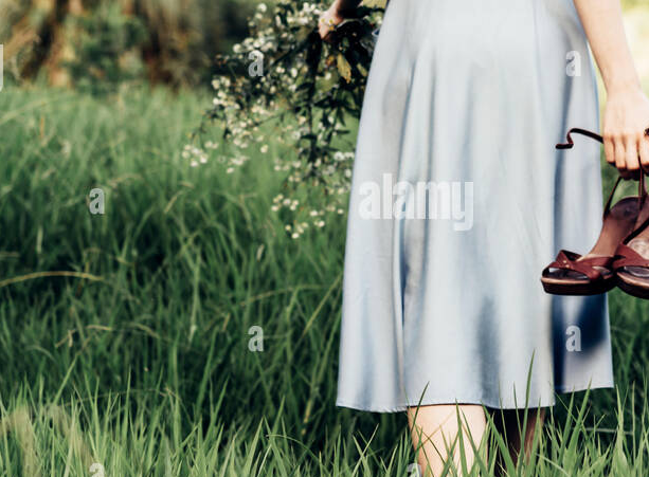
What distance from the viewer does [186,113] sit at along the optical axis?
18.4 ft

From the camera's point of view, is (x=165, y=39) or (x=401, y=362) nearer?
(x=401, y=362)

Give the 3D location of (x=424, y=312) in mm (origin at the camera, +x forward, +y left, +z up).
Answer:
(2088, -203, -151)

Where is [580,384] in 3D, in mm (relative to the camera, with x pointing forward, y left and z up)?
(2111, -534, -305)

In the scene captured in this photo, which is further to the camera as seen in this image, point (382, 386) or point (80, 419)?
point (80, 419)

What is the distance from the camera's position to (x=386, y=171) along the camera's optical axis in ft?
7.03

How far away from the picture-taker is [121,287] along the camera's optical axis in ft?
10.7

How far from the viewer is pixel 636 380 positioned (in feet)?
9.49

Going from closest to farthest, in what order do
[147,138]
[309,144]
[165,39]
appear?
[309,144]
[147,138]
[165,39]

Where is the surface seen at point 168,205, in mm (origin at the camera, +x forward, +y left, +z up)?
(3463, 508, 108)

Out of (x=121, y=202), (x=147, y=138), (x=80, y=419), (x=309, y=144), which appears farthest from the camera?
(x=147, y=138)

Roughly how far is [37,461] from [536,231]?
109 centimetres

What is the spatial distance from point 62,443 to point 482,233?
3.16ft

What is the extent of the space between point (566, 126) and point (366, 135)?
42 centimetres

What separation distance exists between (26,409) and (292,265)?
1.07 meters

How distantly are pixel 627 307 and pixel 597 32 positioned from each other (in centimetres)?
132

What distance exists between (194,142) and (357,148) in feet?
7.71

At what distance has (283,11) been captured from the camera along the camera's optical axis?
296 centimetres

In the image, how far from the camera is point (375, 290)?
2.14m

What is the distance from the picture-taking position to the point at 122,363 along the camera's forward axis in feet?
9.69

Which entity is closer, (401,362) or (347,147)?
(401,362)

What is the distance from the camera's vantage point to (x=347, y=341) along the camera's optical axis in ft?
7.03

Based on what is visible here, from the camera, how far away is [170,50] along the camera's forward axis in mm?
8189
